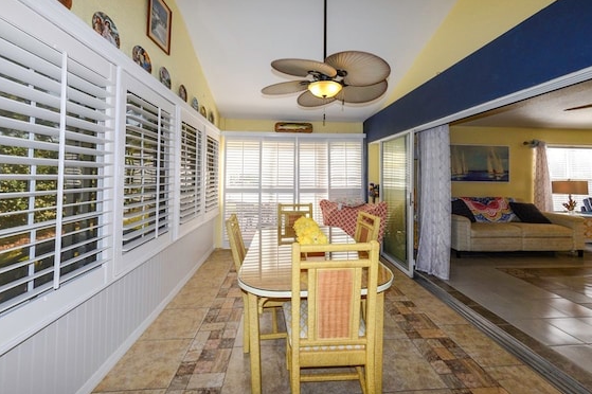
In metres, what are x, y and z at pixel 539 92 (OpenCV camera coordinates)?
(1.81, -0.78, 1.89)

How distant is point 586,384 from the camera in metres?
1.66

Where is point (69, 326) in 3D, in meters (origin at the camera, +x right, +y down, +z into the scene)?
(-1.28, 0.73, 1.47)

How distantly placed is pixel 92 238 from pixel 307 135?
3.95m

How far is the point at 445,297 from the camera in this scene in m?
2.89

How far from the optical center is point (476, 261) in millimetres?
4157

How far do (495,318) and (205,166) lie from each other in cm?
381

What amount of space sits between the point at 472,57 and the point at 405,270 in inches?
107

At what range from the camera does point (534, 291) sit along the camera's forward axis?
3.00 m

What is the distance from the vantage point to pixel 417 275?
3.49 meters

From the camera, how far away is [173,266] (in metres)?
2.87

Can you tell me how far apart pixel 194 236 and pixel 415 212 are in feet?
10.2

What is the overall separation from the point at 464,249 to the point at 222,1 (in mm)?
4886

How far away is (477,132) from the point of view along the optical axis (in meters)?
5.29

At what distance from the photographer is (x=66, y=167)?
144cm

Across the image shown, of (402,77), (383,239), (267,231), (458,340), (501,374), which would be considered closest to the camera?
(501,374)

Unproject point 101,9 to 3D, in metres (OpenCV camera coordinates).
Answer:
(-1.27, -1.23, 1.63)

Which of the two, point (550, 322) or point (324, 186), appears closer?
point (550, 322)

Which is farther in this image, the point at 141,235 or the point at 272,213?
the point at 272,213

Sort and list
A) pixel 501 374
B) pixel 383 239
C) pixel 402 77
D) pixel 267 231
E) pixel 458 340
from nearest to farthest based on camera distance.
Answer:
pixel 501 374 < pixel 458 340 < pixel 267 231 < pixel 402 77 < pixel 383 239

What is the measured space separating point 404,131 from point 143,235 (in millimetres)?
3460

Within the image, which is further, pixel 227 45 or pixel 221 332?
pixel 227 45

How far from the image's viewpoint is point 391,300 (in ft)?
9.39
